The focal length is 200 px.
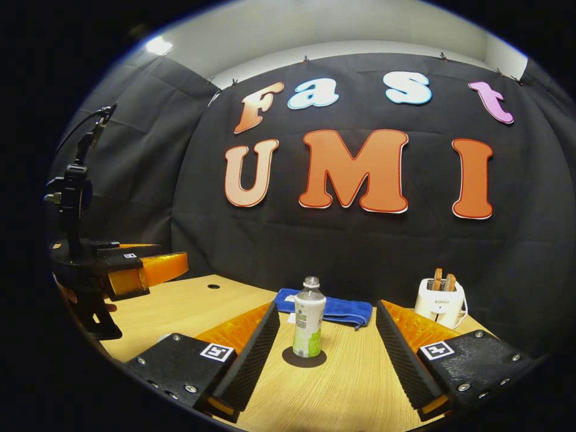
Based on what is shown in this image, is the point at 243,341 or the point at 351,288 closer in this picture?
the point at 243,341

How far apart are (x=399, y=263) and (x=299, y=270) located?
0.317 meters

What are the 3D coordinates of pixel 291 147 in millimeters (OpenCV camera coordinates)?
(4, -270, 643)

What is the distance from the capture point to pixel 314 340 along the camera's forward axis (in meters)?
0.277

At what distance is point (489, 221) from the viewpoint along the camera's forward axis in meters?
0.326

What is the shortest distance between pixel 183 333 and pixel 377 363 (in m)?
0.433

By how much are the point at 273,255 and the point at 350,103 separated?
680mm

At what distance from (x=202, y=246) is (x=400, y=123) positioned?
37.42 inches

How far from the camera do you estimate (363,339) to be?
0.344 metres

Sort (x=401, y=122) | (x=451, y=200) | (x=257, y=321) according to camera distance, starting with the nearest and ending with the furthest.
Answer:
(x=257, y=321), (x=451, y=200), (x=401, y=122)

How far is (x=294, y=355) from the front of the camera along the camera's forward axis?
0.951ft

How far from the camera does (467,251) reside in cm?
36.4

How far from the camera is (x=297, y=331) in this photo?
0.934ft

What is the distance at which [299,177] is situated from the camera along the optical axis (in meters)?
0.614

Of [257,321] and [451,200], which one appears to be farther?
[451,200]

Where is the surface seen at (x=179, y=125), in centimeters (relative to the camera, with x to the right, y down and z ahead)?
(-65.2, -57.1, 86.1)

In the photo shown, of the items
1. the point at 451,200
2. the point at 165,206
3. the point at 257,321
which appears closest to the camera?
the point at 257,321

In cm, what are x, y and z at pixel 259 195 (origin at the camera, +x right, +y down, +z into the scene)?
(-10.3, -8.1, 68.4)

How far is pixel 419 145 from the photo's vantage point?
447 millimetres

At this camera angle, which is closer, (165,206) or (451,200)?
(451,200)

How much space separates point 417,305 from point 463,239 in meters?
0.265

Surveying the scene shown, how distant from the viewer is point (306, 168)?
604mm

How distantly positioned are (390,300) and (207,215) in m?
0.803
